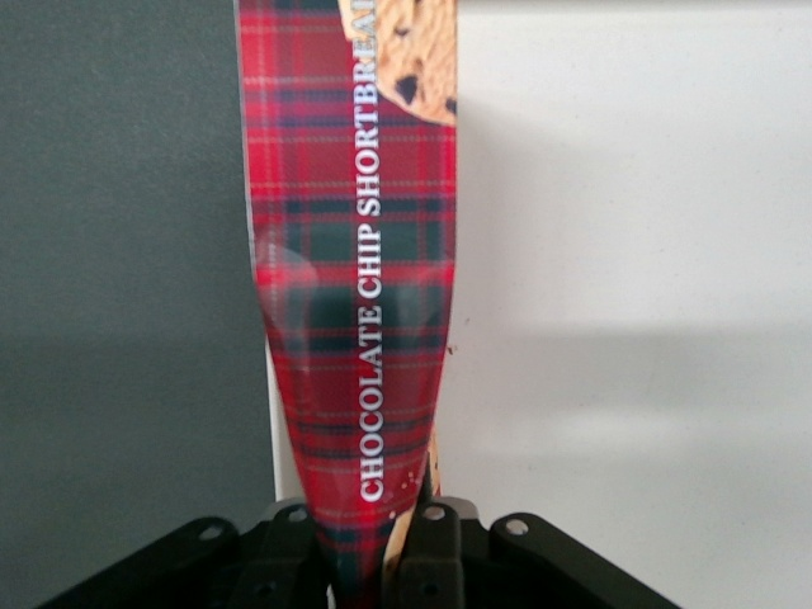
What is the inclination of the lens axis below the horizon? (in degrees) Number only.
81

